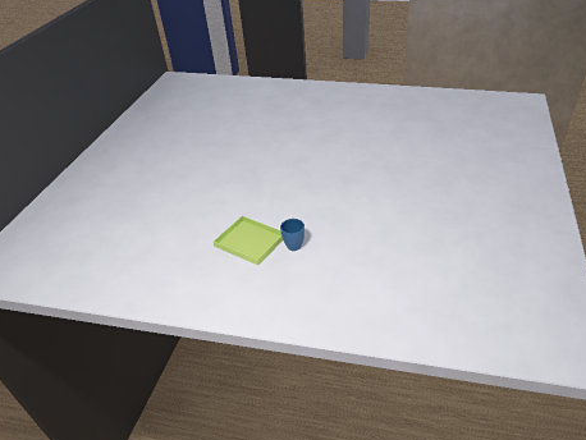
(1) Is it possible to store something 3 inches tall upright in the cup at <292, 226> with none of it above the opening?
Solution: No
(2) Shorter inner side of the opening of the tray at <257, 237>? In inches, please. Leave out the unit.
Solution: 3
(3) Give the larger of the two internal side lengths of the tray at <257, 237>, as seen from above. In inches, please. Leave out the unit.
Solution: 4
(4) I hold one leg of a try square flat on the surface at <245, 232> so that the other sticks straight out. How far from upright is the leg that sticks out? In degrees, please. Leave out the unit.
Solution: 0
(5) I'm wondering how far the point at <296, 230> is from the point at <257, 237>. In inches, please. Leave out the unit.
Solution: 3
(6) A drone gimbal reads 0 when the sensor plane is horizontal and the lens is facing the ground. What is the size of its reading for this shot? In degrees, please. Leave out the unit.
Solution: 51
